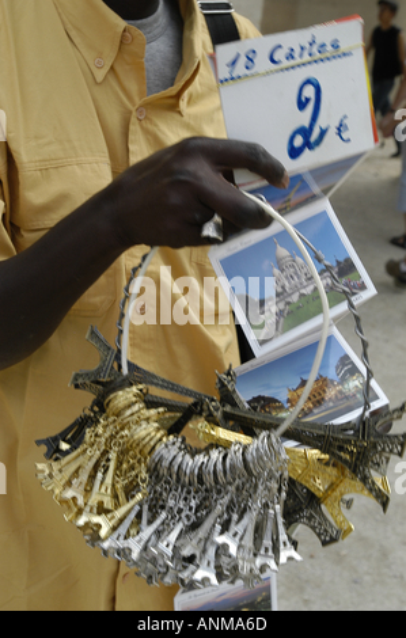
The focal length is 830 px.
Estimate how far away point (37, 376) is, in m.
0.837
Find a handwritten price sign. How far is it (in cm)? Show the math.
Pixel: (300, 95)
Edge pixels: (219, 83), (371, 105)
Span in pixels = sqrt((371 - 219)**2 + (105 - 83)**2) = 154 px
Real span ~ 13.5 cm
Depth = focal length * real span / span in pixels = 830 * 13.5 / 154 = 72.8 cm
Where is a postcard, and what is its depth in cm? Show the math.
Pixel: (288, 277)
Edge pixels: (232, 307), (351, 245)
Span in pixels = sqrt((351 - 232)**2 + (307 - 245)**2) = 134 px
Real span ~ 13.5 cm
Depth = focal length * real span / span in pixels = 830 * 13.5 / 134 = 83.6 cm
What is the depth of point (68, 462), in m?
0.716
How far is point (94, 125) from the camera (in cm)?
81.5
